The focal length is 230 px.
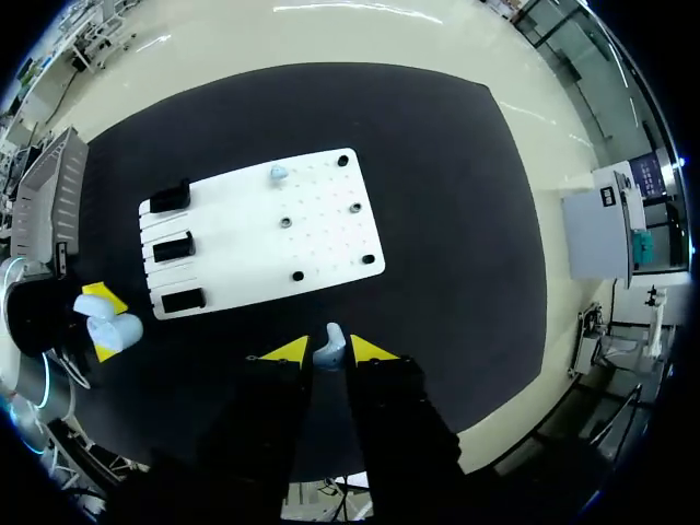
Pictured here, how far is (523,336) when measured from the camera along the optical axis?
0.303 m

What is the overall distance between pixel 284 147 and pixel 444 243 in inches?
9.51

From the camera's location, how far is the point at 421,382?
0.243ft

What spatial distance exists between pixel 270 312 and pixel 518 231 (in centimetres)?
41.5

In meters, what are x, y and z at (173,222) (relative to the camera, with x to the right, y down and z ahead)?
(-0.200, -0.040, 0.231)

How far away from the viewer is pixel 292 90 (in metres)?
0.269

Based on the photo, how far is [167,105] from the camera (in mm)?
238

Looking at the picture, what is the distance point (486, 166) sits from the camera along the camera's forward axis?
1.018ft

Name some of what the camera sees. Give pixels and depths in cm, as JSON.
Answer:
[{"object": "stands", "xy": [173, 247], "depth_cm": 21.0}]

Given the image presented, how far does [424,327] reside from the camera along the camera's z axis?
0.276 metres

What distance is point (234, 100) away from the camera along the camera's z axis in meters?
0.255

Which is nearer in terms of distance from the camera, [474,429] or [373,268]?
[373,268]

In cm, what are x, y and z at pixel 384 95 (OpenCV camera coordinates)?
(7.3, -24.6, 29.0)

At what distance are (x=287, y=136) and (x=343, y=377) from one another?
31.1 cm

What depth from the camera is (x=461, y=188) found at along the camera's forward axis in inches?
11.71

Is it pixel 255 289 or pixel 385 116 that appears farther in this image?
pixel 385 116

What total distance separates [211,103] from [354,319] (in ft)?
1.193
